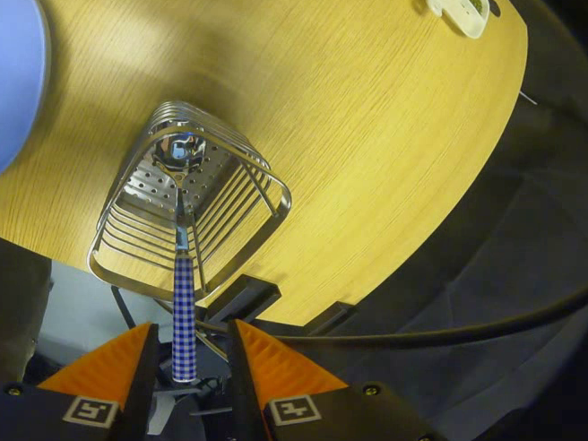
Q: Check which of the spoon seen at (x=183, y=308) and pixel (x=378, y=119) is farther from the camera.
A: pixel (x=378, y=119)
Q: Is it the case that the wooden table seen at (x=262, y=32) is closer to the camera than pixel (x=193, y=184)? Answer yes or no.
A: yes
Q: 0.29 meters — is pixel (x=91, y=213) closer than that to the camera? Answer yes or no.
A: yes
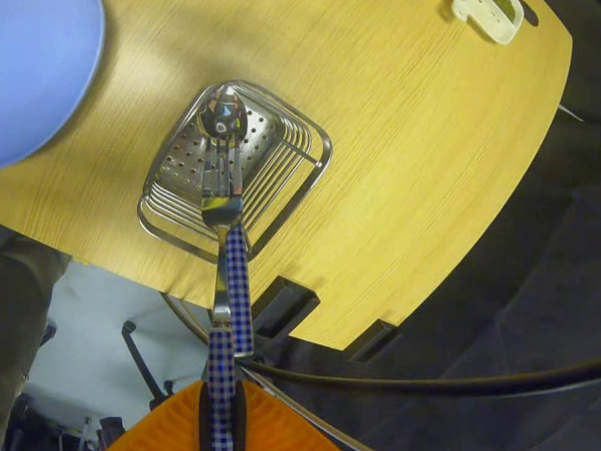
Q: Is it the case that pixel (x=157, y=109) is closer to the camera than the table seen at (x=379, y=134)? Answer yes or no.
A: yes
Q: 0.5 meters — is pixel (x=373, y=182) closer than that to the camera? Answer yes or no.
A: yes
